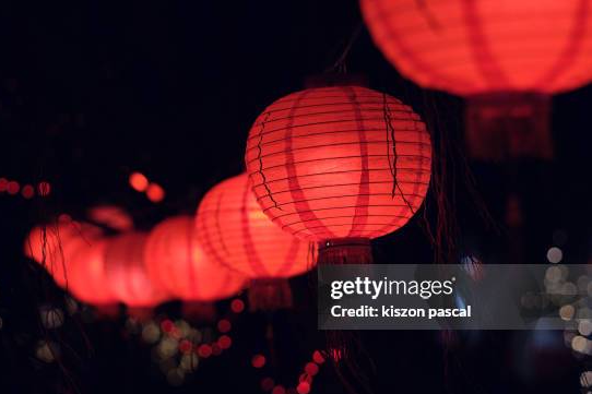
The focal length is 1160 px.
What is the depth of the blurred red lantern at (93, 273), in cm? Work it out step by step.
Edges: (102, 238), (102, 305)
True size: about 39.0 cm
Apparent size = 305 - 238 = 67 px
Distance = focal length * true size / apparent size = 1160 * 39.0 / 67 = 675.2 cm
